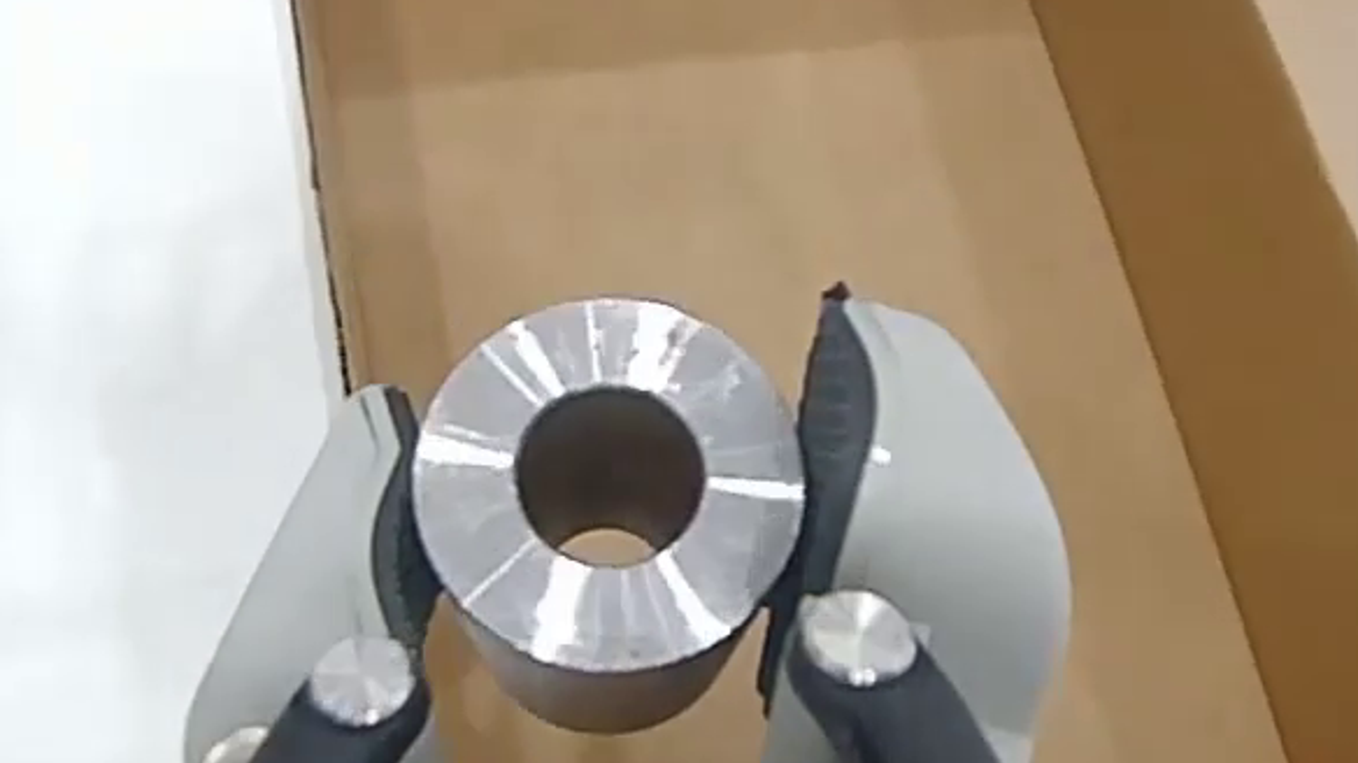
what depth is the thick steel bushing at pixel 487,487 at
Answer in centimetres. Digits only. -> 11.1
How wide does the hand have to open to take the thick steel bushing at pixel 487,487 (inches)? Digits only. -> 1.5
